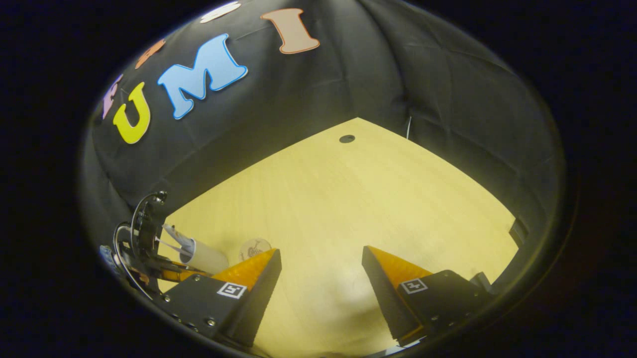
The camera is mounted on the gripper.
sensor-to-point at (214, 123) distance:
44 cm.
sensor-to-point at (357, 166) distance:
38 cm.
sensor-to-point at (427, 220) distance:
23 cm.
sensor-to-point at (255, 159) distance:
58 cm.
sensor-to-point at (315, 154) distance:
48 cm.
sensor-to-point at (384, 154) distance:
38 cm.
